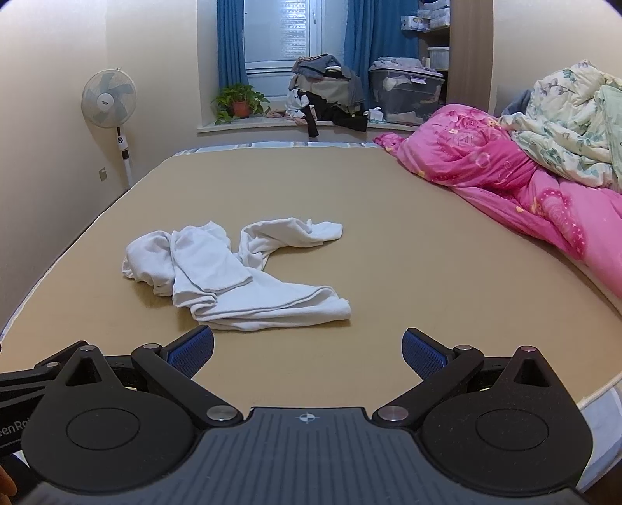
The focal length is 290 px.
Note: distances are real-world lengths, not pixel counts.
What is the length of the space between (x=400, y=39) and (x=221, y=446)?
305.6 centimetres

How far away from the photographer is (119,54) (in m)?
1.419

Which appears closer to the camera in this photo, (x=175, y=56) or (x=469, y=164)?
(x=469, y=164)

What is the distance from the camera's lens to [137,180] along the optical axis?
1.992 m

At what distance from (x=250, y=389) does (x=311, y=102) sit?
82.08 inches

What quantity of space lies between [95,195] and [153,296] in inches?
72.30

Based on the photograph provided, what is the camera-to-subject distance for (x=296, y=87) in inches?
80.23

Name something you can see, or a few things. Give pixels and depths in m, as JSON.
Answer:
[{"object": "pink quilt", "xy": [505, 183], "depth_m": 0.864}]

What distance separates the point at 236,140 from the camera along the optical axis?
1989 mm

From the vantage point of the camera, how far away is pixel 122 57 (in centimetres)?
143.8

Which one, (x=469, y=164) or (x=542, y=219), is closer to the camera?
(x=542, y=219)

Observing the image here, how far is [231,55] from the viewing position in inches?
81.35

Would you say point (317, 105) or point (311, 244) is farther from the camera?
point (317, 105)

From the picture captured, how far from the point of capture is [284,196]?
0.928 metres

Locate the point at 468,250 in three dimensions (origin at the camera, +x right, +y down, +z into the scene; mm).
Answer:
(415, -23, 681)

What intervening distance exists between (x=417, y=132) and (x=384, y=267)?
912 mm

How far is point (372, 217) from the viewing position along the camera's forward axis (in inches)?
32.20

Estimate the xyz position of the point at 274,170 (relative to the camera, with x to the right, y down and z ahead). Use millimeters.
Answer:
(-146, -364, 1146)
